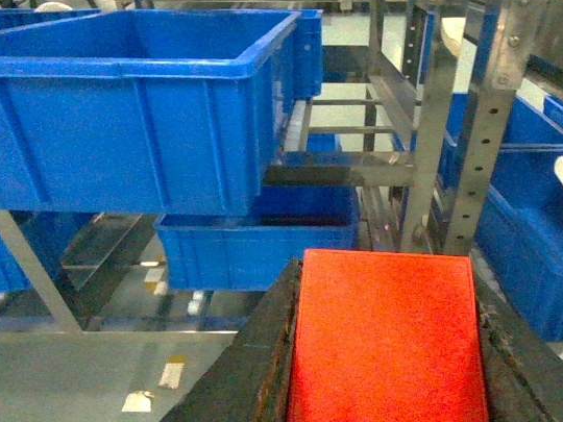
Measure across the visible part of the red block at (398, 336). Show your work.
True span ≈ 3.4 cm
Edge pixels: (295, 336), (478, 336)
Span in the image = 478 - 295 = 183 px
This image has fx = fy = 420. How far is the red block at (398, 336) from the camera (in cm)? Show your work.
Distance = focal length · true span / span in the image = 420 · 3.4 / 183 = 7.8 cm
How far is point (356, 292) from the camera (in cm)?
8.2
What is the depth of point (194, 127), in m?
0.413
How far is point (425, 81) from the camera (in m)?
0.548
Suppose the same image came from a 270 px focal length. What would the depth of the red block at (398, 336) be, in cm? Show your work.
Distance = focal length · true span / span in the image = 270 · 3.4 / 183 = 5.0 cm
